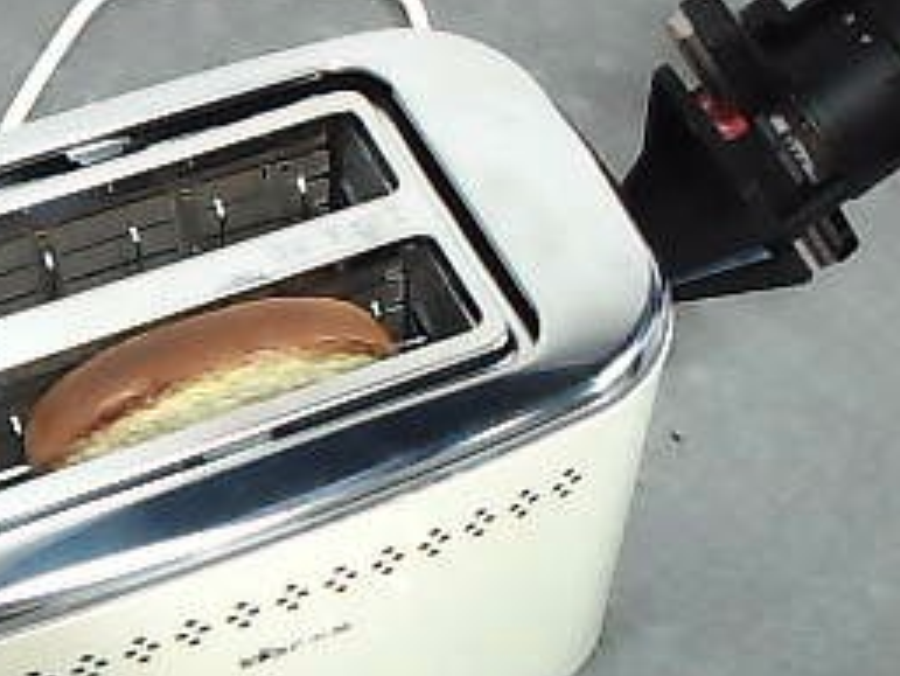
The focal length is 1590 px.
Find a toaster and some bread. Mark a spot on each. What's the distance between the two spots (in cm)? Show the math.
Toaster: at (85, 667), depth ≈ 37.8 cm
Bread: at (187, 369), depth ≈ 39.2 cm
Gap across the image ≈ 7.6 cm
Depth gap = 39.2 - 37.8 = 1.4 cm
Total distance = √(gap across the image² + depth gap²) = √(7.6² + 1.4²) = 7.7 cm
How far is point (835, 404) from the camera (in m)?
0.606
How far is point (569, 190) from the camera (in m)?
0.419
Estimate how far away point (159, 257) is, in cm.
45.1
